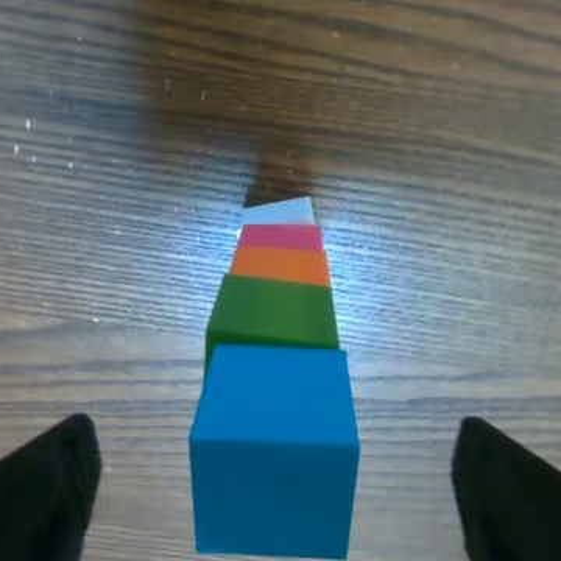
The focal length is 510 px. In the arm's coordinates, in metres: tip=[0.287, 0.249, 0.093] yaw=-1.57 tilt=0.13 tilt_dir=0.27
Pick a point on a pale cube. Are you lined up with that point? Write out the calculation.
Pale cube: at (282, 211)
Spot straight below the gripper: (273, 442)
Offset right in the image ≈ -0.002 m
Offset up in the image ≈ 0.022 m
Image right, in the arm's axes = (cos(yaw), sin(yaw)) = (cos(-1.57), sin(-1.57)) = (0.001, -1.000)
Image up, in the arm's axes = (-sin(yaw), cos(yaw)) = (1.000, 0.001)
Move = offset right × image right + offset up × image up = -0.002 × (0.001, -1.000) + 0.022 × (1.000, 0.001) = (0.022, 0.002) m
New position = tip + move = (0.287, 0.249) + (0.022, 0.002) = (0.309, 0.251) m
Distance to move = √(0.022² + 0.002²) = 0.022 m
Lined up (within 0.02 m)? 0.022 ≥ 0.02, so no
